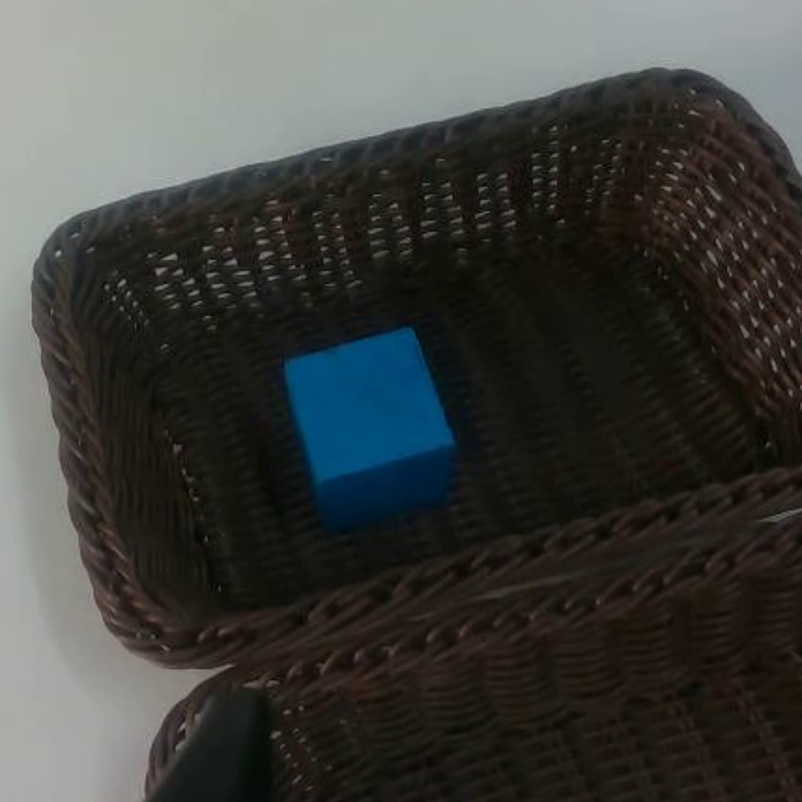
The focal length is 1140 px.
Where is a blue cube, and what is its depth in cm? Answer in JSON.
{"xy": [372, 425], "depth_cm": 39.6}
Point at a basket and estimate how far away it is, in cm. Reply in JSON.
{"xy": [645, 316], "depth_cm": 47.7}
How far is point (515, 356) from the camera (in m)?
0.47
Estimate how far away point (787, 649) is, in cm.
40.6
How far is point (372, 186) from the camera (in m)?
0.46
